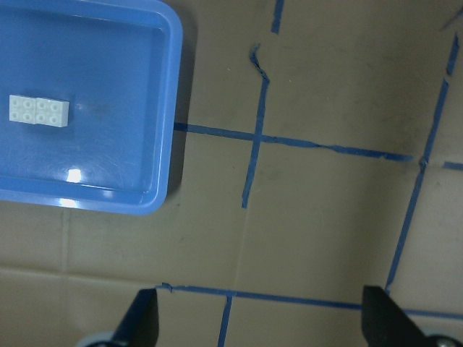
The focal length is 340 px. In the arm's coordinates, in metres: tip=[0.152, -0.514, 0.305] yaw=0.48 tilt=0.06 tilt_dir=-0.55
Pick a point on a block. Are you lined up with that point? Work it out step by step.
Block: pixel (22, 106)
Spot straight below the gripper: (234, 178)
Offset right in the picture ≈ -0.264 m
Offset up in the picture ≈ 0.103 m
Picture right, in the arm's axes = (cos(yaw), sin(yaw)) = (cos(0.48), sin(0.48)) = (0.887, 0.462)
Picture up, in the arm's axes = (-sin(yaw), cos(yaw)) = (-0.462, 0.887)
Move = offset right · picture right + offset up · picture up = -0.264 · (0.887, 0.462) + 0.103 · (-0.462, 0.887) = (-0.282, -0.031) m
Target = tip + move = (0.152, -0.514) + (-0.282, -0.031) = (-0.130, -0.545) m
Length of the move = √((-0.282)² + (-0.031)²) = 0.284 m
Lined up (within 0.02 m)? 0.284 ≥ 0.02, so no
